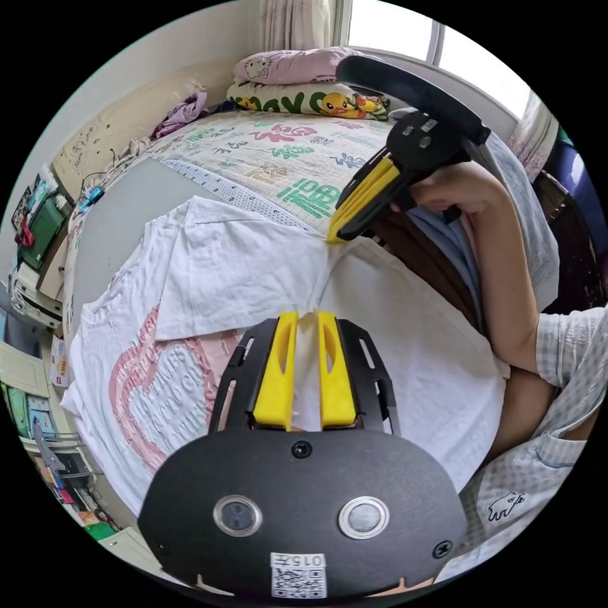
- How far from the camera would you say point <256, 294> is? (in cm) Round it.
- Seen from the camera, point <256, 294> lies at a depth of 21 cm.
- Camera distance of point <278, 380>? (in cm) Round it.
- The estimated depth of point <278, 380> from the camera is 7 cm.
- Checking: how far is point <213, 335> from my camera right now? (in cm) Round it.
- Point <213, 335> is at a depth of 19 cm.
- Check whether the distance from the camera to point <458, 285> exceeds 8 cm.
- yep
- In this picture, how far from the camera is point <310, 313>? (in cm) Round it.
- The camera is separated from point <310, 313> by 20 cm.
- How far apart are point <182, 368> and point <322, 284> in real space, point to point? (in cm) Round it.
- In the real scene, point <182, 368> and point <322, 284> are separated by 20 cm, point to point.
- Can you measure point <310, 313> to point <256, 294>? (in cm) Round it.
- The distance separating point <310, 313> and point <256, 294> is roughly 7 cm.
